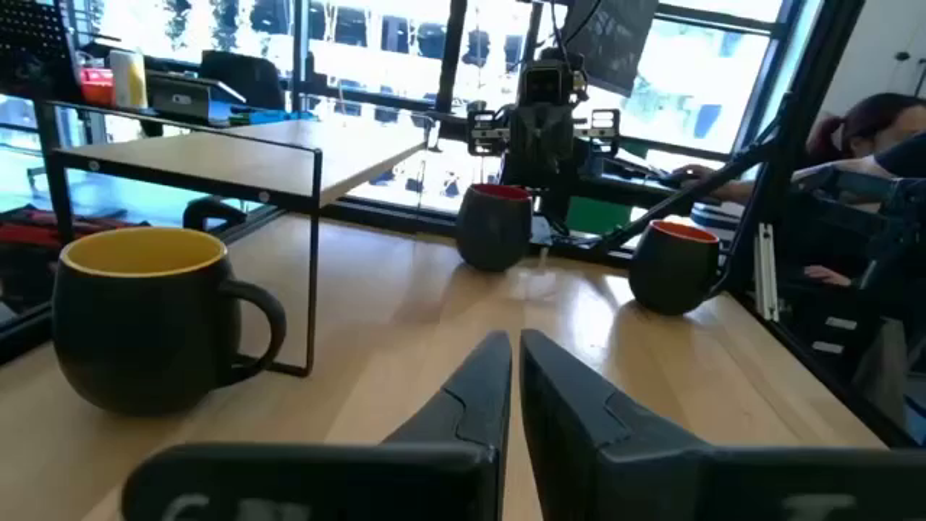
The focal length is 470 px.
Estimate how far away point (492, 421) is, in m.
0.06
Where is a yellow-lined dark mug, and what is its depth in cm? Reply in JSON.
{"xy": [149, 291], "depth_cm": 26.4}
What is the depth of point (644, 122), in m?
3.59
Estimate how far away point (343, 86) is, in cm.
251.6
